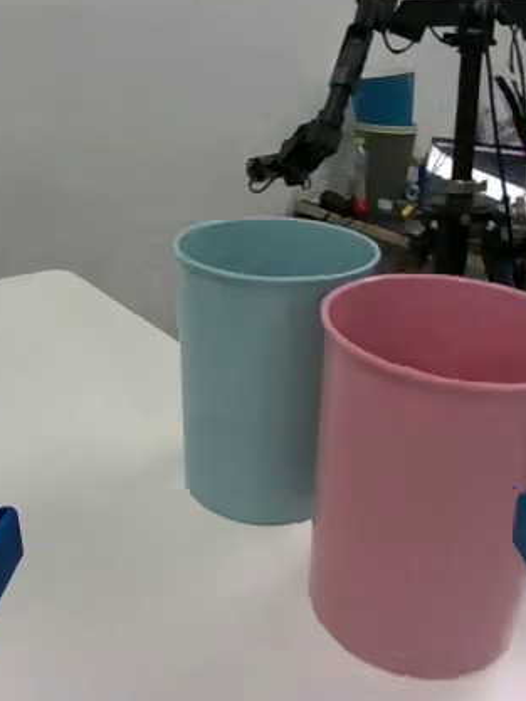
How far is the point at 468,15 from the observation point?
2.856 feet

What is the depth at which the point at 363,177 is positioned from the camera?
2.02 m

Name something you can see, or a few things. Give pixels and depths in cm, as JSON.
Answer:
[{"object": "light blue bin", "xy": [266, 387], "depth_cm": 49.5}, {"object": "pink bin", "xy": [446, 473], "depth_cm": 35.3}]

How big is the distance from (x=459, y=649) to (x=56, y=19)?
146.9 cm

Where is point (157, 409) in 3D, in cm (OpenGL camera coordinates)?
(-11.4, -6.3, -71.4)

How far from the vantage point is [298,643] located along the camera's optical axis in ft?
1.48

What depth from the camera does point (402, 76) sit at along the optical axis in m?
1.93

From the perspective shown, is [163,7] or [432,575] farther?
[163,7]

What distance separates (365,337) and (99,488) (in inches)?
11.03

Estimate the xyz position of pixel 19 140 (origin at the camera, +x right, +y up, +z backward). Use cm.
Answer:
(-54.6, 47.2, -146.2)

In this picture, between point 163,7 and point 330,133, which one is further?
point 163,7

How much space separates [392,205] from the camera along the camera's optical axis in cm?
205.3

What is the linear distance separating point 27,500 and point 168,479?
0.402 feet

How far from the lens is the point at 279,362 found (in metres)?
0.48

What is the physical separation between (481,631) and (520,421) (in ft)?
0.52

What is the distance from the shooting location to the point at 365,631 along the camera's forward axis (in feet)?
1.41

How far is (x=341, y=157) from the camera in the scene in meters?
2.05
